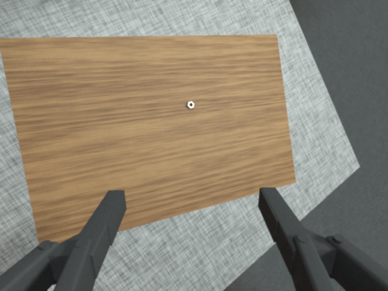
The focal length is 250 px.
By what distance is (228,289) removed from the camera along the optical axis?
4.883 ft

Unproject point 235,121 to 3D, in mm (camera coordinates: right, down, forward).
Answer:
(72, -42, 441)

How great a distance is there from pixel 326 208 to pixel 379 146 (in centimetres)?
69.6

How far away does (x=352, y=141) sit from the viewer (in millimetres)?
1846

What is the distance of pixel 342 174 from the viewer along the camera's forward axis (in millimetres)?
534

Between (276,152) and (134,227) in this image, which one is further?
(276,152)

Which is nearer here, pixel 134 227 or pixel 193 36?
pixel 134 227

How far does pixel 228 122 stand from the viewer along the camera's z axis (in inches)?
17.17

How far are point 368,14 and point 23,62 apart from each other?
2.361 m

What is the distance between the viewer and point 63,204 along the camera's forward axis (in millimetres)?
346

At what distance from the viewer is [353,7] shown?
1843 mm

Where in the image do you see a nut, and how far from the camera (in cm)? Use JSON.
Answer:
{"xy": [192, 105], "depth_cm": 40.9}

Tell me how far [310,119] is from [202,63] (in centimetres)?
24.7

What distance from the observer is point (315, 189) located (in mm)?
508

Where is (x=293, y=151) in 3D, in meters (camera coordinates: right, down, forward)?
(0.192, 0.012, 0.488)

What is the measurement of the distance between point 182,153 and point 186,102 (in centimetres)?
8.2

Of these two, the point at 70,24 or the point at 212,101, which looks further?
the point at 212,101

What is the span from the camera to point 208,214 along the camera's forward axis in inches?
16.71
